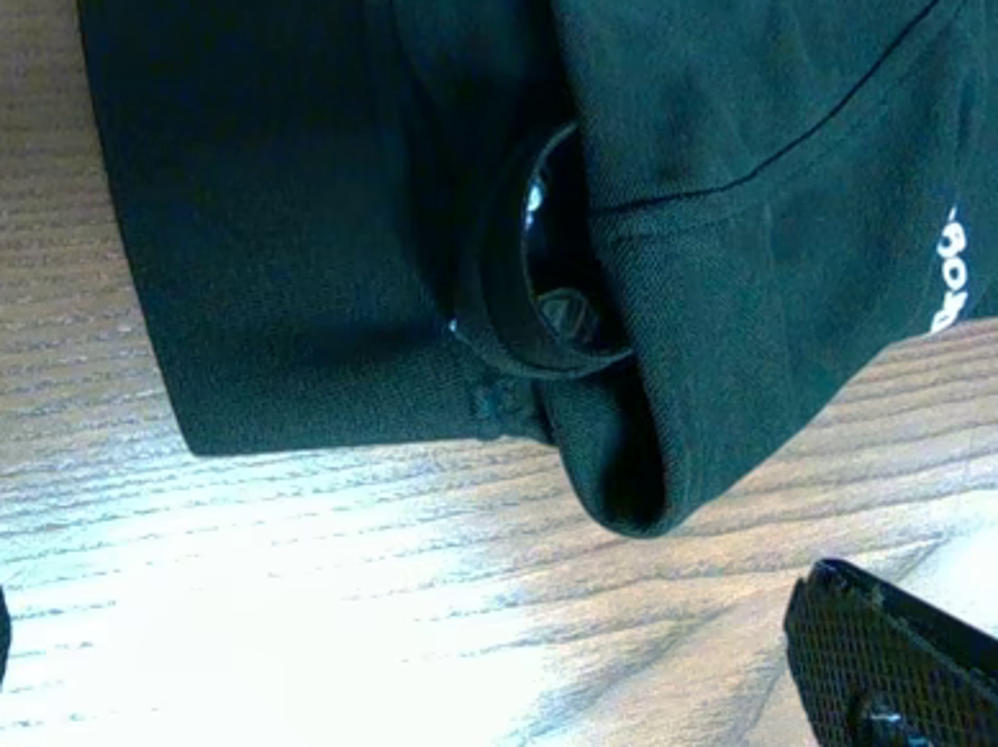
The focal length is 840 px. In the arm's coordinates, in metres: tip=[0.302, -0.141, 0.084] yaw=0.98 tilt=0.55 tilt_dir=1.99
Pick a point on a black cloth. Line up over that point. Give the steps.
Black cloth: at (865, 50)
Spot straight below the gripper: (263, 464)
Gap right in the picture ≈ 0.149 m
Gap up in the picture ≈ 0.101 m
Picture right, in the arm's axes = (cos(yaw), sin(yaw)) = (cos(0.98), sin(0.98)) = (0.557, 0.830)
Picture up, in the arm's axes = (-sin(yaw), cos(yaw)) = (-0.830, 0.557)
Move = gap right * picture right + gap up * picture up = 0.149 * (0.557, 0.830) + 0.101 * (-0.830, 0.557) = (-0.001, 0.180) m
Target = tip + move = (0.302, -0.141) + (-0.001, 0.180) = (0.301, 0.039) m
Distance to move = sqrt((-0.001)^2 + 0.180^2) = 0.180 m
Lined up to begin with (within 0.02 m)? 0.180 >= 0.02, so no
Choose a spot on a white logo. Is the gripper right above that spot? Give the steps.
White logo: at (950, 247)
Spot straight below the gripper: (263, 464)
Gap right in the picture ≈ 0.176 m
Gap up in the picture ≈ 0.052 m
Picture right, in the arm's axes = (cos(yaw), sin(yaw)) = (cos(0.98), sin(0.98)) = (0.557, 0.830)
Picture up, in the arm's axes = (-sin(yaw), cos(yaw)) = (-0.830, 0.557)
Move = gap right * picture right + gap up * picture up = 0.176 * (0.557, 0.830) + 0.052 * (-0.830, 0.557) = (0.055, 0.175) m
Target = tip + move = (0.302, -0.141) + (0.055, 0.175) = (0.357, 0.034) m
Distance to move = sqrt(0.055^2 + 0.175^2) = 0.183 m
Lined up (within 0.02 m)? 0.183 >= 0.02, so no
